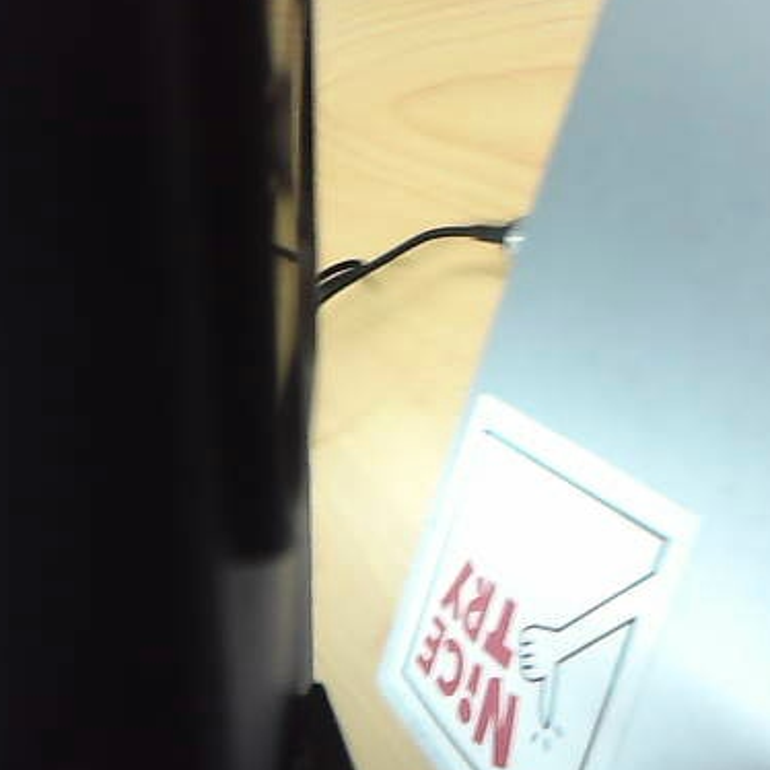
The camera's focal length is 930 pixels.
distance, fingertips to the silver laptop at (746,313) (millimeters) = 136
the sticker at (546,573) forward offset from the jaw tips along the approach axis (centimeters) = 10
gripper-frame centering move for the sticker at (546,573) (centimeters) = right 5; down 8
